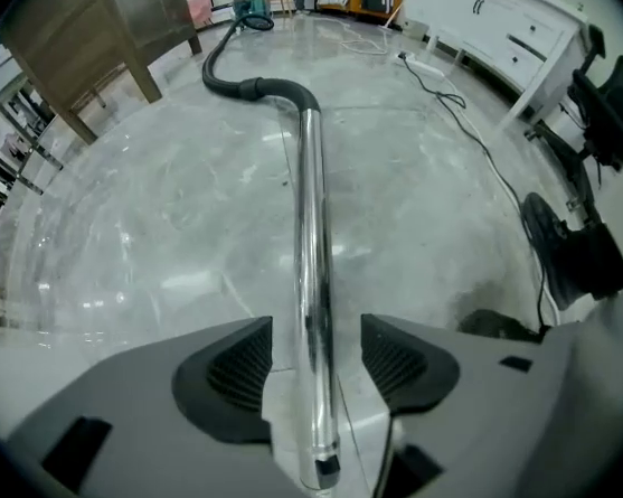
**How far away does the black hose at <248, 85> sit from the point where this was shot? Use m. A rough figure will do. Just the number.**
0.24

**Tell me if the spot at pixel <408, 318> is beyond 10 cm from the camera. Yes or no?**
Yes.

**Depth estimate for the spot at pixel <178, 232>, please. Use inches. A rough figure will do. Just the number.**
8

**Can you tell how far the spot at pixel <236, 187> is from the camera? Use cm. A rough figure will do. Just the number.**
21

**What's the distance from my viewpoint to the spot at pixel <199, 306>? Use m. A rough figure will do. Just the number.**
0.17

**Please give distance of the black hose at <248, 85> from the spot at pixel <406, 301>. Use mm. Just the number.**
457

